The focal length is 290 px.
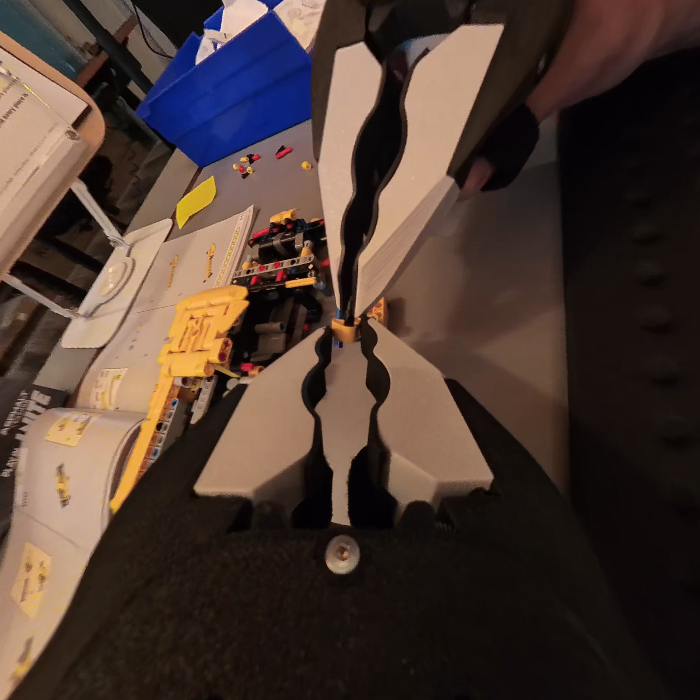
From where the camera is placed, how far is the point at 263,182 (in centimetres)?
37.5

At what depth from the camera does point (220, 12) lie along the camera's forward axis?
0.46m

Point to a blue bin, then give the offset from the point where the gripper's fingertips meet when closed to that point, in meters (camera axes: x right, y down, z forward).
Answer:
[234,87], offset (-0.143, -0.312, 0.212)

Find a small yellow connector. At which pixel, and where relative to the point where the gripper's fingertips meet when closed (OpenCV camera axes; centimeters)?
(344, 331), offset (-0.3, 0.6, -1.3)

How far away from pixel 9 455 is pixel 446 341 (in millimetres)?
472

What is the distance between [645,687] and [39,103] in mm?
585

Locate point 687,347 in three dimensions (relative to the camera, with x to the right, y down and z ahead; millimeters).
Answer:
(125, -1, 109)

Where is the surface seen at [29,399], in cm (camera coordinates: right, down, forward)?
(-37.5, 5.8, 34.3)

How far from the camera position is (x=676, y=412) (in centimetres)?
10.3

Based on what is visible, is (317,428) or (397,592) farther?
(317,428)

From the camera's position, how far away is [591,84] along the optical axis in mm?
117

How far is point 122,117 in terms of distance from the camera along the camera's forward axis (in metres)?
2.61

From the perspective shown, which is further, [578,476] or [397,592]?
[578,476]

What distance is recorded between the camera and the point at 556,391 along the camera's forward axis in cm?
14.0

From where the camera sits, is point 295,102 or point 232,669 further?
point 295,102

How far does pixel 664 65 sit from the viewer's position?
161 mm

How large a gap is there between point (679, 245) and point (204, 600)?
0.20 meters

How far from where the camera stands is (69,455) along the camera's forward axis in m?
0.25

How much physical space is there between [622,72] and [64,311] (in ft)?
1.96
